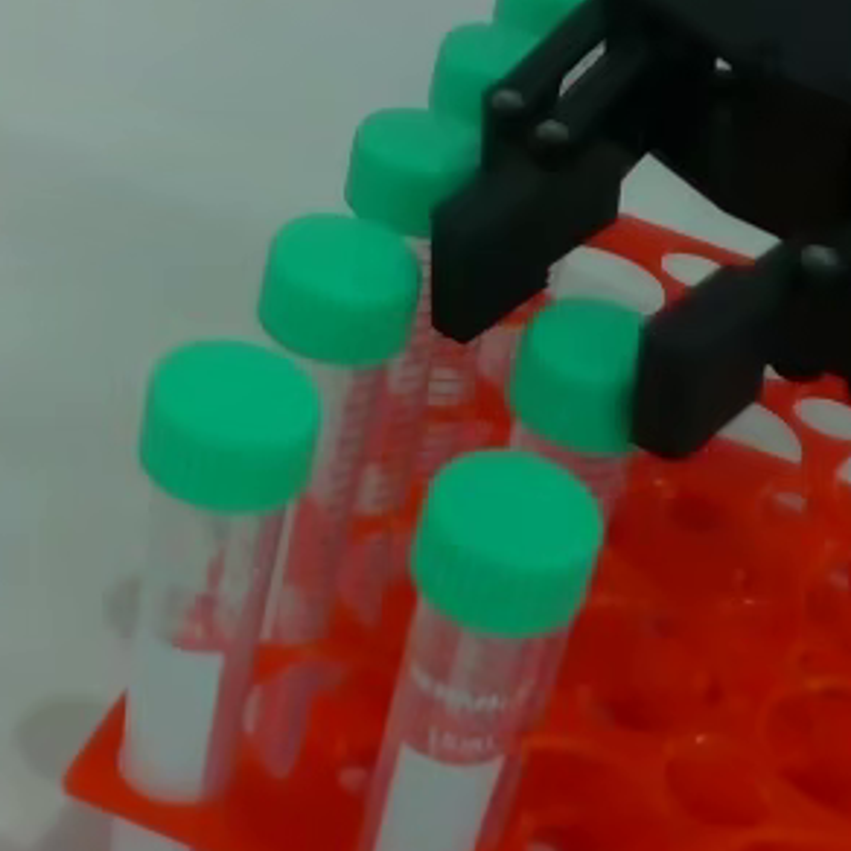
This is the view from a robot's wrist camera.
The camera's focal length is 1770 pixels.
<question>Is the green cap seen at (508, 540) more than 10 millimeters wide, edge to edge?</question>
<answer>yes</answer>
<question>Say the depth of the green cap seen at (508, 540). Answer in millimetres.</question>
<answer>199</answer>
